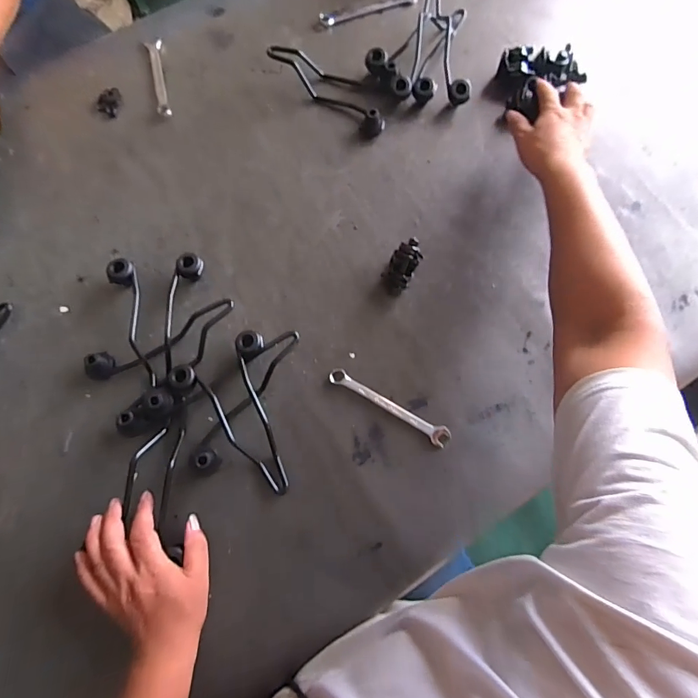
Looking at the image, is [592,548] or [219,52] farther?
[219,52]

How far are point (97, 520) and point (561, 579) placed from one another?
455mm

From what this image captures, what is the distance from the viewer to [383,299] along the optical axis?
55.2 centimetres

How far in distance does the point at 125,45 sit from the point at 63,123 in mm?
163

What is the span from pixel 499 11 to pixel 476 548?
81.3 cm

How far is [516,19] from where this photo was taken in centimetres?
66.8

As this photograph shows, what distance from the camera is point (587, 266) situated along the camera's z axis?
38.8 centimetres

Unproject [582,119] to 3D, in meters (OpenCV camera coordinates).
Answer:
(0.295, -0.290, 0.515)

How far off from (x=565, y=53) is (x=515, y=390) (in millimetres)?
518

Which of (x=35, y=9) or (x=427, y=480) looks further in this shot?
(x=35, y=9)

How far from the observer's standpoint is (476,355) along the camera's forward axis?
1.756ft

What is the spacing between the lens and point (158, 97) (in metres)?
0.626

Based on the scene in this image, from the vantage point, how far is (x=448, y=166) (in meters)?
0.597

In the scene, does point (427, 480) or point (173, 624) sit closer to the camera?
point (173, 624)

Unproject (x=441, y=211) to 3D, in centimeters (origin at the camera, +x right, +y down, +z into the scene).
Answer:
(13.1, -19.5, 57.9)

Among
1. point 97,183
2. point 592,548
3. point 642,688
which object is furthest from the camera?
point 97,183

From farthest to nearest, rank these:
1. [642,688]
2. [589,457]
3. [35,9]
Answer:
[35,9]
[589,457]
[642,688]

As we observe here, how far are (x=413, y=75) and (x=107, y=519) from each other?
70.6cm

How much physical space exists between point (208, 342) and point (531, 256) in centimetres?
45.3

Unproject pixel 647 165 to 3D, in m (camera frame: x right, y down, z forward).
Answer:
(0.444, -0.274, 0.607)

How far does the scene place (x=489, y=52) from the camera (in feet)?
2.088

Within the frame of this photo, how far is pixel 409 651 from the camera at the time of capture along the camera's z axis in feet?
1.054

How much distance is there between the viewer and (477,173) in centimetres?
59.2
